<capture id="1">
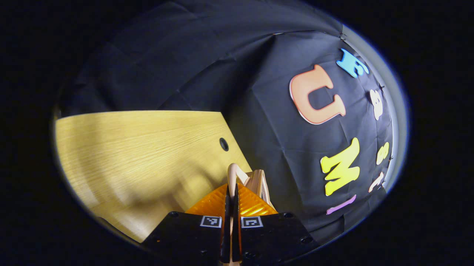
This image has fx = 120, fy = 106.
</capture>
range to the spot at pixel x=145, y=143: 13.5 centimeters
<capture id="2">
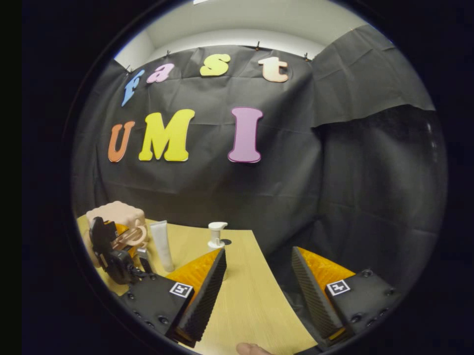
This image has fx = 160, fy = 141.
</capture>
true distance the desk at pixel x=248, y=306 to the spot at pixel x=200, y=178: 71.0 centimeters
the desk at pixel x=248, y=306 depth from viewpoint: 28.6 centimeters
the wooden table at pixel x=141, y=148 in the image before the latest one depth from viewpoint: 12.4 centimeters
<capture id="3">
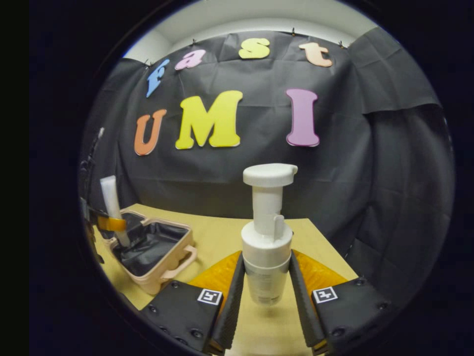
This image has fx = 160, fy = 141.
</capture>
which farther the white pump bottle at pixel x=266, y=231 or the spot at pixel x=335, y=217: the spot at pixel x=335, y=217
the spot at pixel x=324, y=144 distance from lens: 73.1 centimeters
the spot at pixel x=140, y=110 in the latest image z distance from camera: 88.9 centimeters
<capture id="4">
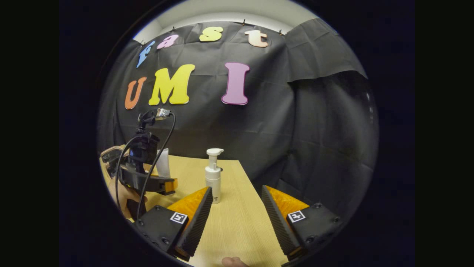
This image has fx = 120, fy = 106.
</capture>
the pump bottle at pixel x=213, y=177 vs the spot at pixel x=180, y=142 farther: the spot at pixel x=180, y=142
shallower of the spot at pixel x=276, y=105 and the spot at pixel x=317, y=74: the spot at pixel x=317, y=74
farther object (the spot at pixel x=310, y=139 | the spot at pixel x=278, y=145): the spot at pixel x=278, y=145
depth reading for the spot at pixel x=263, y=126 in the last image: 83.6 centimeters
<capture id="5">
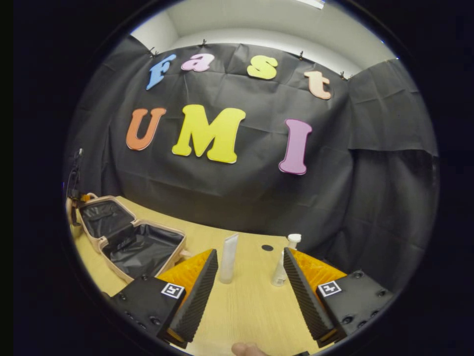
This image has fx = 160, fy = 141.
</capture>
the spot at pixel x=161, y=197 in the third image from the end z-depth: 91.0 centimeters
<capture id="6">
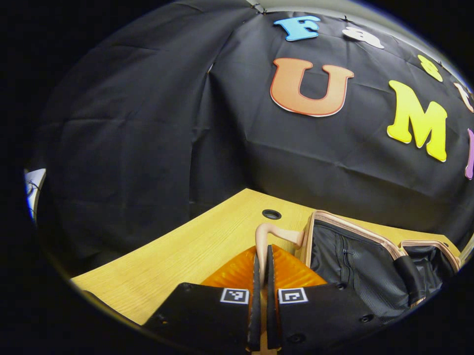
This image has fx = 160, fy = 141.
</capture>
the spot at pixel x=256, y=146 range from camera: 50.4 centimeters
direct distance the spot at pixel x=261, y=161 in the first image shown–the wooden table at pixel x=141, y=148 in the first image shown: 48.4 centimeters
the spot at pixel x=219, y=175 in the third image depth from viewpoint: 82.4 centimeters
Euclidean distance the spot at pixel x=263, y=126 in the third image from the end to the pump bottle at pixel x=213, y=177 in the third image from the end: 60.5 centimeters
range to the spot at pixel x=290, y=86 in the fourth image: 78.8 centimeters
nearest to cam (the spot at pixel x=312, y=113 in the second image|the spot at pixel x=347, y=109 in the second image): the spot at pixel x=347, y=109 in the second image
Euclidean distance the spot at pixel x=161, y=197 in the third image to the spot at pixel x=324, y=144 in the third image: 98.2 centimeters
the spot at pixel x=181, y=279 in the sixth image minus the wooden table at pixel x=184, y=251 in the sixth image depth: -5.3 centimeters
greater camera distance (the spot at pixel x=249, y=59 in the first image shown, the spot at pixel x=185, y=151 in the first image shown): the spot at pixel x=249, y=59 in the first image shown
